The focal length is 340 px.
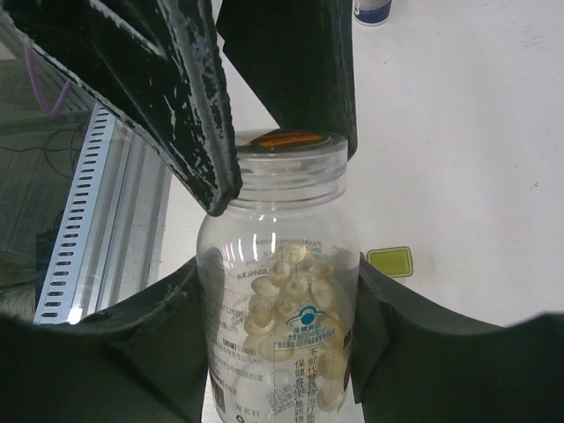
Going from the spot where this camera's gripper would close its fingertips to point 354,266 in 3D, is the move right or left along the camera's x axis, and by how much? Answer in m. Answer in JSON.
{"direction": "right", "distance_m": 0.023}

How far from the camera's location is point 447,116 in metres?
0.414

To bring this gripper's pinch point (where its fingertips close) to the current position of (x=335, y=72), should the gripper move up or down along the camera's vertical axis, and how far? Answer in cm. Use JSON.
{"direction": "up", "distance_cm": 5.9}

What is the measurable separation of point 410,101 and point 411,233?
0.177 meters

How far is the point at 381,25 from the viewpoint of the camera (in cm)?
48.7

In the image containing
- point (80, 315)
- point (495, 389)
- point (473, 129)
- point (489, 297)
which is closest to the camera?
point (495, 389)

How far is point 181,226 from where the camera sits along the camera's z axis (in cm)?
38.1

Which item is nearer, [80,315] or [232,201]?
[232,201]

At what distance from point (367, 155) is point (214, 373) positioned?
0.337 m

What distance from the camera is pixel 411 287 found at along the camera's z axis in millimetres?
335

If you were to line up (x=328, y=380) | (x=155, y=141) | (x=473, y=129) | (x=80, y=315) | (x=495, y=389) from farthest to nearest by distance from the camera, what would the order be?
1. (x=473, y=129)
2. (x=80, y=315)
3. (x=328, y=380)
4. (x=155, y=141)
5. (x=495, y=389)

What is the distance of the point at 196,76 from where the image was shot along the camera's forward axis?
6.7 cm

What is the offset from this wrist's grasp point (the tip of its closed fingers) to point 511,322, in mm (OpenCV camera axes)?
(213, 83, 166)

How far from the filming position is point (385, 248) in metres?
0.326

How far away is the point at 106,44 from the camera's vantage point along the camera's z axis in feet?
0.271

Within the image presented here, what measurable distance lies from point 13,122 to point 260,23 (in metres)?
1.082

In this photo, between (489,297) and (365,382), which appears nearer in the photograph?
(365,382)

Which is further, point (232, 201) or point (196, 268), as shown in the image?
point (196, 268)

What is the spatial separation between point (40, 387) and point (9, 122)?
1.143 meters

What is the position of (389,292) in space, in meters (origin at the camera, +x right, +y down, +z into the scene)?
(0.029, 0.022, 0.094)

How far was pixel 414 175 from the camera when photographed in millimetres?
385

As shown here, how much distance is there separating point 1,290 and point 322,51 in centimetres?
93.6

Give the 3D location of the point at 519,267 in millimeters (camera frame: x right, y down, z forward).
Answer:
(233, 53, 335)

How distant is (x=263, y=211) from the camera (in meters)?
0.086

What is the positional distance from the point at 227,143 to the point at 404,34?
49.9cm

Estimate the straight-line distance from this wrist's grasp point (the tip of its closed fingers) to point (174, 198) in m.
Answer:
0.277

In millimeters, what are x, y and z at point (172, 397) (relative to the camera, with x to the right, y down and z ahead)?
(-27, 45, 83)
